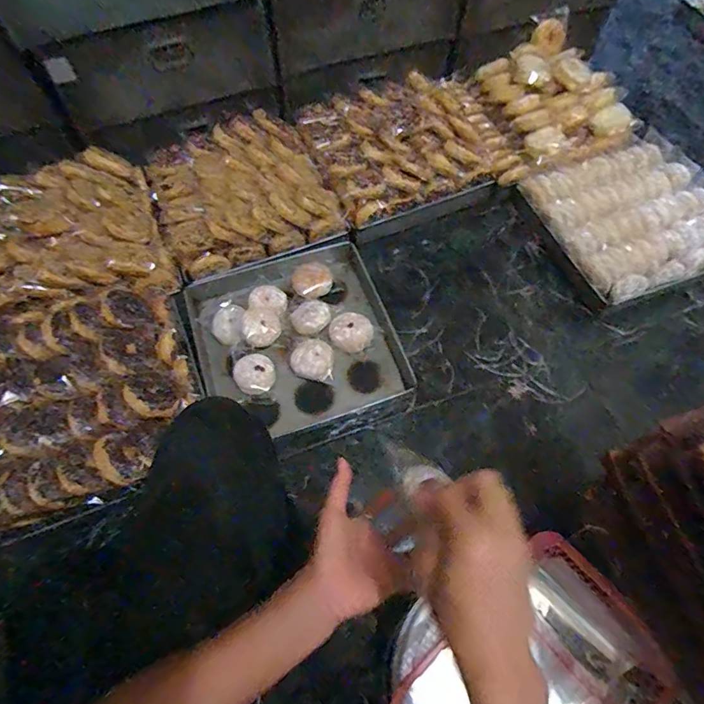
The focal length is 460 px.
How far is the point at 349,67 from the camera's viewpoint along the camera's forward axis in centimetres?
128.5

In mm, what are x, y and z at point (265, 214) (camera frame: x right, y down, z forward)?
(-189, -301, 1016)

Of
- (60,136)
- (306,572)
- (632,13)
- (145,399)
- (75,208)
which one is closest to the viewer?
(306,572)

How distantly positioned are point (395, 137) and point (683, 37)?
1.23m

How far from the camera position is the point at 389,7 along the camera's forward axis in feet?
4.01

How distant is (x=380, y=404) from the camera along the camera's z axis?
0.96 m

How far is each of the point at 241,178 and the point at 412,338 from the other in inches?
21.10

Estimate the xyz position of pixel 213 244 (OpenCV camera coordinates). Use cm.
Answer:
(-30.9, -23.8, 102.7)

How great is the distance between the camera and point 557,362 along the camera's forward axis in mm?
1027

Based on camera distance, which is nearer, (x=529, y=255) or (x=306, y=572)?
(x=306, y=572)

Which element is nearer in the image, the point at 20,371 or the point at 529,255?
the point at 20,371

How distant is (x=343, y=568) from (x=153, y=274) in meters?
0.84

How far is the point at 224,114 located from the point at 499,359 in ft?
3.02

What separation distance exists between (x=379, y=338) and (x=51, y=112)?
0.91 m

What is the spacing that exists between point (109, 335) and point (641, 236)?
1.18m

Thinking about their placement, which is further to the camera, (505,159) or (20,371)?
(505,159)

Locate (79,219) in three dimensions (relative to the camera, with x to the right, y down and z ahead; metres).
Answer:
(-0.604, -0.292, 1.023)

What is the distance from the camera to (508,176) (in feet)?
3.94

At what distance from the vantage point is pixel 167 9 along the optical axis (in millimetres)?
1018

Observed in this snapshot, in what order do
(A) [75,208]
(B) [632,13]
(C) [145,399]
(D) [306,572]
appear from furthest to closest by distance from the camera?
1. (B) [632,13]
2. (A) [75,208]
3. (C) [145,399]
4. (D) [306,572]

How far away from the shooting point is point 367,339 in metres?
1.02

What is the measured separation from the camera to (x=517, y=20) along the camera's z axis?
132.7cm

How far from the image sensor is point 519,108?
121.0 centimetres
